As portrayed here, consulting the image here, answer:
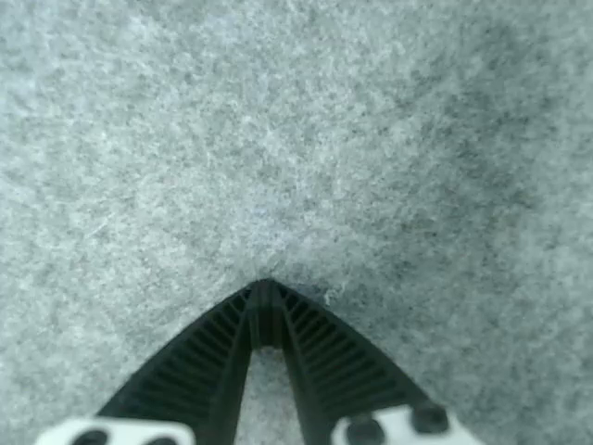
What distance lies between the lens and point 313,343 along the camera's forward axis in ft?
0.325

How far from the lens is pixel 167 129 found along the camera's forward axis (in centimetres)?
12.9

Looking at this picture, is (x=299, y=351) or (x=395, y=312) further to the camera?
(x=395, y=312)

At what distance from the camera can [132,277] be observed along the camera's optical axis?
13.8cm

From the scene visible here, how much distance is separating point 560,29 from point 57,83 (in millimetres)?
156

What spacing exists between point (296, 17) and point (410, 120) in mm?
47

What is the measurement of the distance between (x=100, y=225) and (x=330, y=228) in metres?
0.074

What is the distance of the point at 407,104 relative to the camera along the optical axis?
0.132m

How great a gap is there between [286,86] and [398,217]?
0.181ft

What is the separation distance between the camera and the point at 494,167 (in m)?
0.137

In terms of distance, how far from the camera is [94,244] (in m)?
0.135

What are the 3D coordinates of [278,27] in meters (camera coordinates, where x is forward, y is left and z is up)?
(0.126, 0.005, 0.059)

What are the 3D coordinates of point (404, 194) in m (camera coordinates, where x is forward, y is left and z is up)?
(0.137, -0.036, 0.010)

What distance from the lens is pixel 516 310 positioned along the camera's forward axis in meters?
0.145

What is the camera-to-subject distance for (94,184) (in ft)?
0.431

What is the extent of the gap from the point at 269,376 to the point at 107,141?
0.095 m

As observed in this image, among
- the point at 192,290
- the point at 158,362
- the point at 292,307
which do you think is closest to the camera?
the point at 158,362

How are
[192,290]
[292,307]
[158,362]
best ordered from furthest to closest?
[192,290]
[292,307]
[158,362]

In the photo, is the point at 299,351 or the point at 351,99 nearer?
the point at 299,351

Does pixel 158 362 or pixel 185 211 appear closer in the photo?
pixel 158 362

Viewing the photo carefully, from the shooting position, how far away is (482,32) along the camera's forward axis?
130 millimetres

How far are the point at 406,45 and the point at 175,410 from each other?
11.7 centimetres

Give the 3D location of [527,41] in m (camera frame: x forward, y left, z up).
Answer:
(0.131, -0.073, 0.057)
